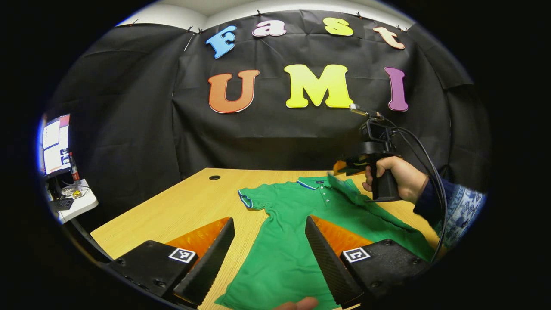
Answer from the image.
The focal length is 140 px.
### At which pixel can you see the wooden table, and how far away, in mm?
x=172, y=206, 326 mm

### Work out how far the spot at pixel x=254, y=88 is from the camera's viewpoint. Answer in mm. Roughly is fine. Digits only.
610

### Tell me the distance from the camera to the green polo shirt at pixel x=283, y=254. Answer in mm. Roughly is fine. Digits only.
197

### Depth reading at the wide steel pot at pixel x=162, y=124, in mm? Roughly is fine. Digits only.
wide steel pot not found

